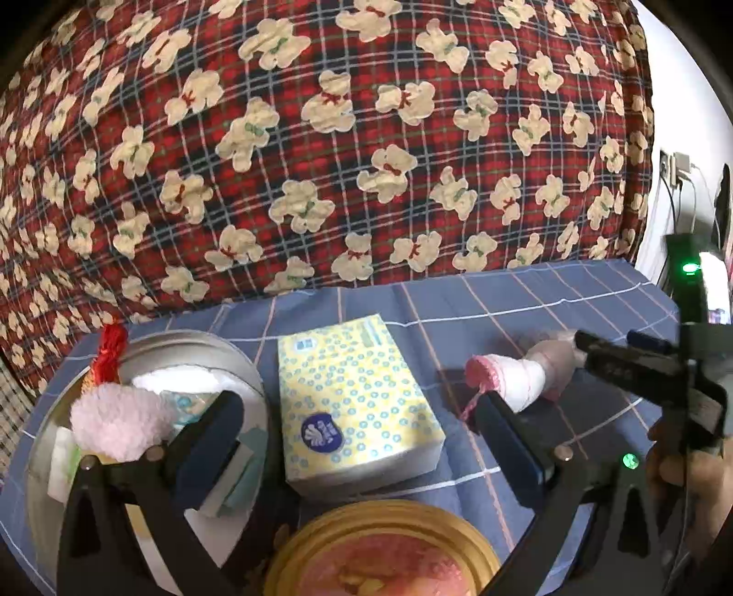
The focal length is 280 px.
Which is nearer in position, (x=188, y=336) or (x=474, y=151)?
(x=188, y=336)

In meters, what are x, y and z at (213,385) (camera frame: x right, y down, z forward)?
(-0.140, 0.069, 0.239)

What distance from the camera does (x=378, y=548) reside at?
0.300ft

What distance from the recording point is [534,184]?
332mm

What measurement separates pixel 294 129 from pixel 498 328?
1.039 ft

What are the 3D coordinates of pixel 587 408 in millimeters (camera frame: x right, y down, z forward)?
(208, 86, 180)

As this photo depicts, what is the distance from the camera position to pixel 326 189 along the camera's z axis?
302mm

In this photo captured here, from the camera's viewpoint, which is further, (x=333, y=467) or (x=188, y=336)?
(x=188, y=336)

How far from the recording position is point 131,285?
324 millimetres

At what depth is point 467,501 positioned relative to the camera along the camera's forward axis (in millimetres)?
144

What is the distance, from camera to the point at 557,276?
1.217ft

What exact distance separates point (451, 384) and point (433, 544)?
0.512ft

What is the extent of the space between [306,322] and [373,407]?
7.38 inches

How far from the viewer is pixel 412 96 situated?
9.69 inches

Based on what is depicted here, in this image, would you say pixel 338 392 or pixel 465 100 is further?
pixel 465 100

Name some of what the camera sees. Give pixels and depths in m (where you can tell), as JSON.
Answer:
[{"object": "gold-rimmed lid", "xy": [380, 545], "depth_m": 0.092}, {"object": "round metal tin", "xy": [238, 366]}, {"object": "yellow dotted tissue pack", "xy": [352, 390], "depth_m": 0.172}, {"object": "red plaid bear-print quilt", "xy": [344, 137], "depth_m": 0.267}]

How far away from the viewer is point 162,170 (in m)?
0.238

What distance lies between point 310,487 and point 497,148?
1.395 feet
